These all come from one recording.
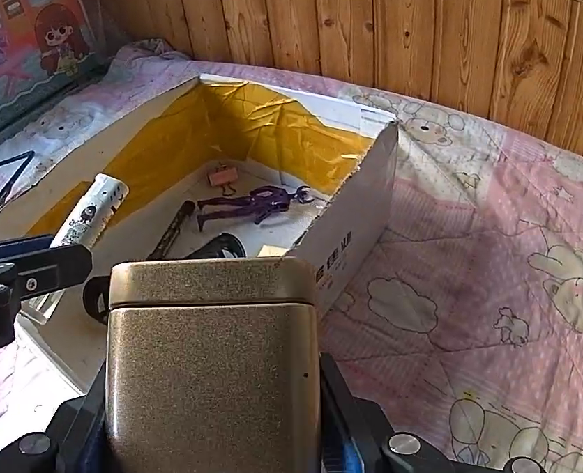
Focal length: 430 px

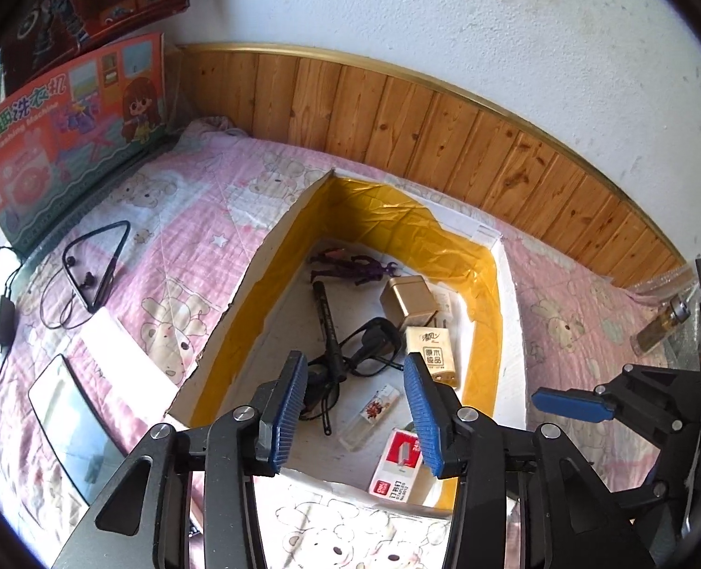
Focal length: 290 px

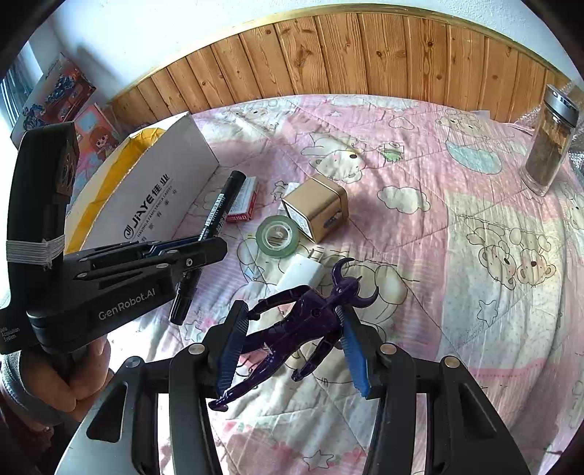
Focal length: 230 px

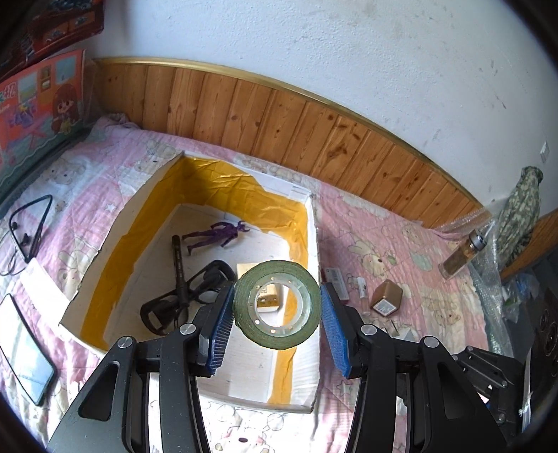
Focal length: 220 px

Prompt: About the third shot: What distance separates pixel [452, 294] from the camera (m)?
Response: 0.175 m

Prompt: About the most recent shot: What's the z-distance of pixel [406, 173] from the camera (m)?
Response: 0.593 m

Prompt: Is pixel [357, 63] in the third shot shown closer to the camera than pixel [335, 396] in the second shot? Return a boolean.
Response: False

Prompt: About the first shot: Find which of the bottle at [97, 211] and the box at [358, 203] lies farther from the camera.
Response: The box

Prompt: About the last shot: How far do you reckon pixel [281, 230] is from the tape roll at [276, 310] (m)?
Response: 0.152 m

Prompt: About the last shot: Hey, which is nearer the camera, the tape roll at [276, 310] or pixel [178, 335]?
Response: Pixel [178, 335]

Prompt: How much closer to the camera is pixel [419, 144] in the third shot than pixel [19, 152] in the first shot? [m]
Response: 0.297 m

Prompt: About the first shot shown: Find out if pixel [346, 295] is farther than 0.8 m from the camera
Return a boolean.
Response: False

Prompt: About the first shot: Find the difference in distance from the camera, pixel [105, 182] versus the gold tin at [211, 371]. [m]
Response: 0.117 m

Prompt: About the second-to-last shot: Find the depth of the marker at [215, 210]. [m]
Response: 0.169 m

